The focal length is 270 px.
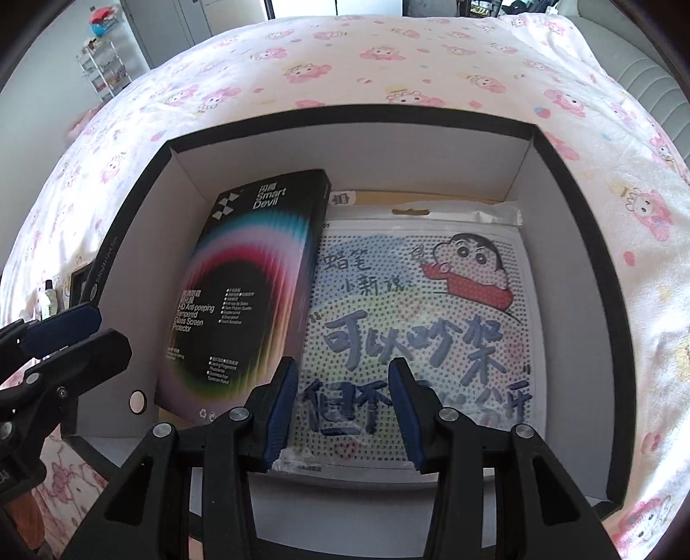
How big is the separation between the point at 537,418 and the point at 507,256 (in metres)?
0.111

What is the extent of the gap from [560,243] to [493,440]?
0.135 meters

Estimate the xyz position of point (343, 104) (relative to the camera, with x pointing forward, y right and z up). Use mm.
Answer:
(144, 1, 123)

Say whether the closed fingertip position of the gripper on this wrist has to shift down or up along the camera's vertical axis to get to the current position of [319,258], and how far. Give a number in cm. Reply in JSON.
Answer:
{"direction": "up", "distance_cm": 5.9}

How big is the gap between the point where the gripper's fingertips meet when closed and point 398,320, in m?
0.044

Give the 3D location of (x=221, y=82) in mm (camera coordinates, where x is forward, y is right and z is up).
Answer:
(363, -239, 415)

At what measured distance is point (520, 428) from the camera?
6.2 centimetres

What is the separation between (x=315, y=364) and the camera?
0.149 metres

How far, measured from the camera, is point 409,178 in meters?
0.197

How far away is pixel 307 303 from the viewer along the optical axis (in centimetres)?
16.1

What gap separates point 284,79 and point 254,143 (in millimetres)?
305

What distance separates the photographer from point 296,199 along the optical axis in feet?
0.599

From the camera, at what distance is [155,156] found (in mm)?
157

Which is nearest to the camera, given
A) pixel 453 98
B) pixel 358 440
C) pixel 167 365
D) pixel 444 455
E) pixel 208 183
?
pixel 444 455

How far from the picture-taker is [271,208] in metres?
0.185

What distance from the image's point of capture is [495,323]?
141 mm

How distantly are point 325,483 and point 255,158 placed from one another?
0.759 feet

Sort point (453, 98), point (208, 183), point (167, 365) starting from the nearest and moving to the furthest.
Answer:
point (167, 365), point (208, 183), point (453, 98)

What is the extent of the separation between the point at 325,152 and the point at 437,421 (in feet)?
0.608

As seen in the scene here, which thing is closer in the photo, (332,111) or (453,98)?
(332,111)

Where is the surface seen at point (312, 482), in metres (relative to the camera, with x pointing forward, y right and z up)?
(0.120, -0.017, -0.107)

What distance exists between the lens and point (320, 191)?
18.6 cm

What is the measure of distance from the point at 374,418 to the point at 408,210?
0.147 meters

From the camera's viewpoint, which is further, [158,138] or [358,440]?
[158,138]

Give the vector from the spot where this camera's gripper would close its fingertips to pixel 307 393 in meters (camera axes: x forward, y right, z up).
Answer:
(0.013, -0.021, -0.021)

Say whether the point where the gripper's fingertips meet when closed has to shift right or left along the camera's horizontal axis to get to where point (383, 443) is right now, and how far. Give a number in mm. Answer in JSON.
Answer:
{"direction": "right", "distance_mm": 21}

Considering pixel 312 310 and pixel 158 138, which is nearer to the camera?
pixel 312 310
